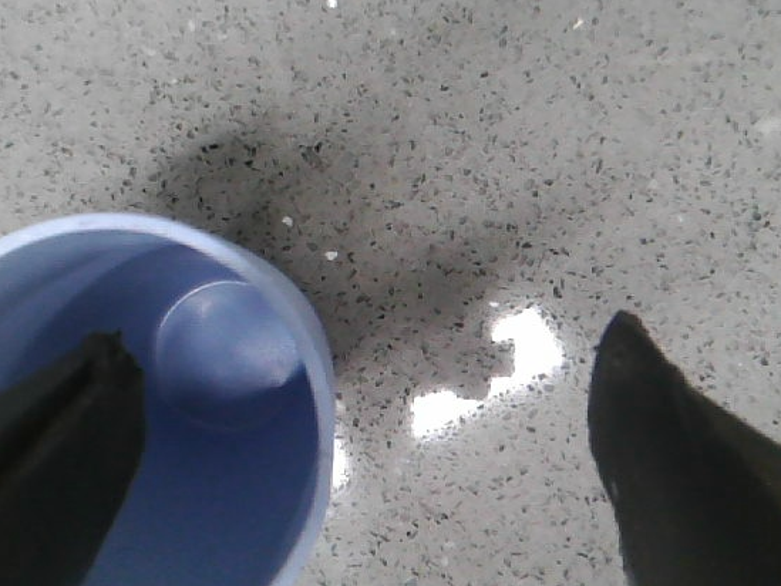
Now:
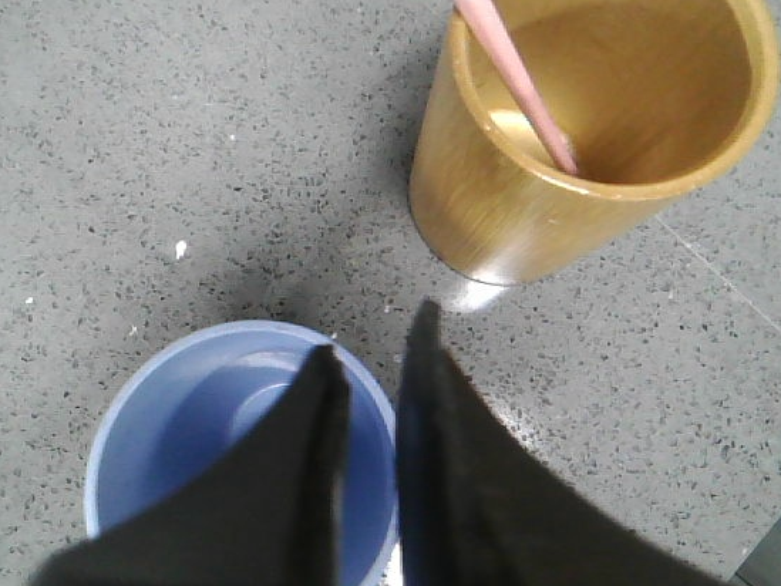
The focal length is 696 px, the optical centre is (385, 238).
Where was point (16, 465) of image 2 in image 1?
[412, 137]
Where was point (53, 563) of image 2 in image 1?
on the gripper
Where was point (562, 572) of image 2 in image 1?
on the gripper
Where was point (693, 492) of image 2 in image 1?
out of view
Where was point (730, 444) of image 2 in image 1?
out of view
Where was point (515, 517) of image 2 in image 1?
on the gripper
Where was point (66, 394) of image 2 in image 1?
[484, 74]
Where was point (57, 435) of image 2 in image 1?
[465, 118]
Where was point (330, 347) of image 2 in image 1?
on the gripper
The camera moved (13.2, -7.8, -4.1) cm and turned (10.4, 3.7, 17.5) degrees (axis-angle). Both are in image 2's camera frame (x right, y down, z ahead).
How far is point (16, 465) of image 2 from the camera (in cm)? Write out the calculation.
Same point in image 1: (412, 137)
Lens distortion: small
With the camera's turn undone = (412, 137) rotated by (-10.4, -3.7, -17.5) degrees = (355, 266)
Shift in x = 355 - 16 = 339 px
Pixels from centre = 355 - 385 = -30 px
Depth = (focal length * move right - pixels from centre * move ahead) / shift = (696 * 13.2 - (-30) * (-4.1)) / 339 = (9187.2 - 123) / 339 = 9064.2 / 339 = 26.7 cm
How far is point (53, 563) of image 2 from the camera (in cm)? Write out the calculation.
Same point in image 1: it moves with the camera, so can't triangulate
Depth ≈ 6.0 cm
